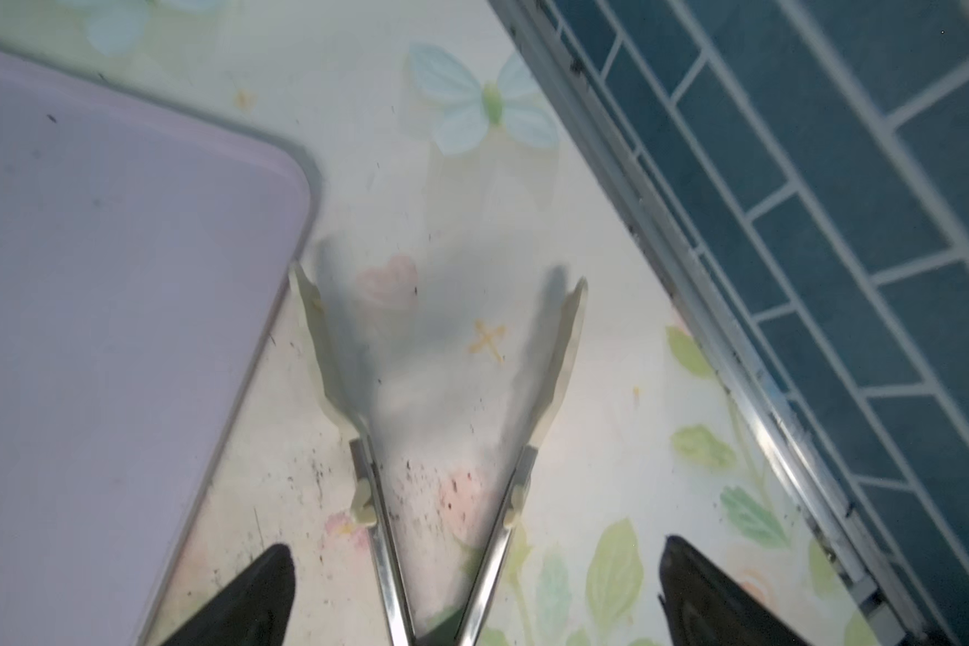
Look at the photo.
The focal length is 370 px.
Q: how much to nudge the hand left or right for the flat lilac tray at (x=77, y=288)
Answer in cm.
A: 21.3 left
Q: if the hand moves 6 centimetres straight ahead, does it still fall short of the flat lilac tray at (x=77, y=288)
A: Yes
